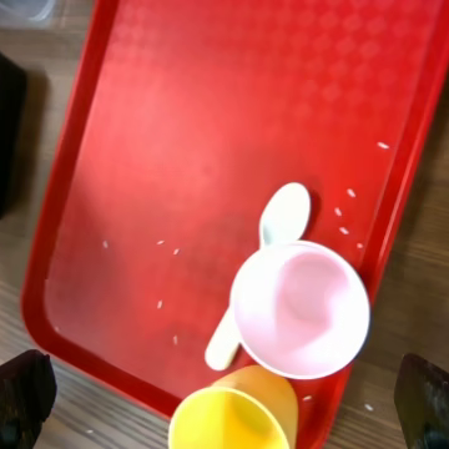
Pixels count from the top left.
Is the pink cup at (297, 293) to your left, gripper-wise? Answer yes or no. no
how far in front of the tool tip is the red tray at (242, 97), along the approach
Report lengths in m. 0.268 metres
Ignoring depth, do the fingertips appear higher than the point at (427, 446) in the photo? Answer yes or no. yes
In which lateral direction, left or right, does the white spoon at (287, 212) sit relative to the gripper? right
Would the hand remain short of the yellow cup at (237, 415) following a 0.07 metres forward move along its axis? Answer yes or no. yes
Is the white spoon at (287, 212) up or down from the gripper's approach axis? down
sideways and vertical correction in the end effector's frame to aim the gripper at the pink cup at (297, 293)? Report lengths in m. 0.056 metres to the right / 0.102 metres down
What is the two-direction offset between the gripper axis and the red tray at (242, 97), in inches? 0.6 inches to the right / 1.1 inches up
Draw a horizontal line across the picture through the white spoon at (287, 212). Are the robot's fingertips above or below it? below
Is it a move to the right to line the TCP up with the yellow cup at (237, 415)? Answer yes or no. yes
